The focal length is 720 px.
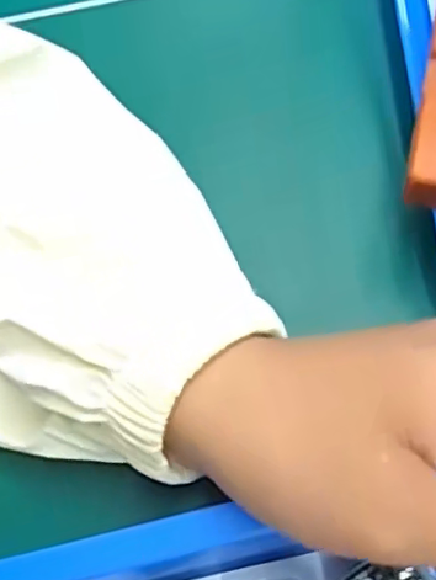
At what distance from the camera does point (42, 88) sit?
0.235 metres

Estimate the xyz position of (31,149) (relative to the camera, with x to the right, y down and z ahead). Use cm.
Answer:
(-5.5, -4.1, 21.8)

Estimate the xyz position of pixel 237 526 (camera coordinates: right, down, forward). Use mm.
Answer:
(5, 64, 189)

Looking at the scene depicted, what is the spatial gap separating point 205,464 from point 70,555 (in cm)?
5.0

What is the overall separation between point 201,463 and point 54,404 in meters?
0.043

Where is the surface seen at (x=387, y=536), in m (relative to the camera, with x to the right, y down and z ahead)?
(0.038, 0.055, 0.156)

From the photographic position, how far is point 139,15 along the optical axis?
0.308 metres

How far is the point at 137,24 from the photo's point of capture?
31.0 cm

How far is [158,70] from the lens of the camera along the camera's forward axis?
12.55 inches

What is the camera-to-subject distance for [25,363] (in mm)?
188

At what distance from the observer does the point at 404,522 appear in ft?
0.508

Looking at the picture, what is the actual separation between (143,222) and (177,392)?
0.205 feet

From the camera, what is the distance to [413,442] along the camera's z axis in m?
0.159

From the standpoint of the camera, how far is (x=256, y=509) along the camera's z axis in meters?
0.173

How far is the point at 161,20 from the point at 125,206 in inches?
4.80

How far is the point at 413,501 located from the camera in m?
0.155
